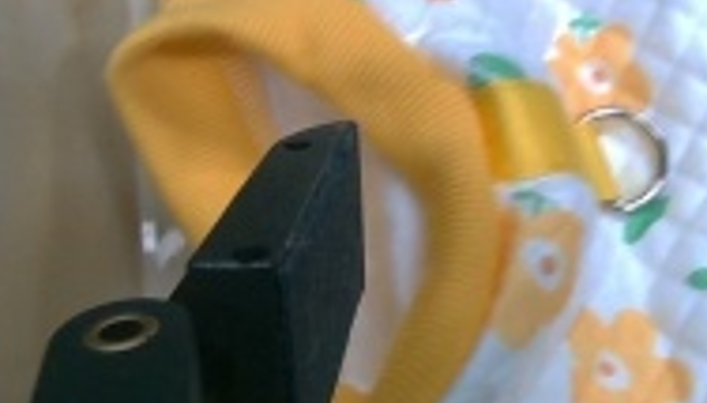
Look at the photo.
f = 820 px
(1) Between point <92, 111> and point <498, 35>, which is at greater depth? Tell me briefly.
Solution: Comparing how far point <92, 111> and point <498, 35> are from the camera, the farther is point <92, 111>.
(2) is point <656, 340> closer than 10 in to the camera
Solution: yes
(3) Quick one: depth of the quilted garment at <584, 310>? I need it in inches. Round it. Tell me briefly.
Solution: Measured from the camera, the quilted garment at <584, 310> is 7 in away.
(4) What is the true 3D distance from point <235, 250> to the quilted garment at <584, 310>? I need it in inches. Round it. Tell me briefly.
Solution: Straight-line distance, point <235, 250> to the quilted garment at <584, 310>: 4 in.
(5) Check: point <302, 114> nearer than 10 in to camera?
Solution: yes
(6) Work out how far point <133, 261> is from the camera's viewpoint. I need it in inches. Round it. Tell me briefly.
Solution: The camera sees point <133, 261> at a depth of 8 in.
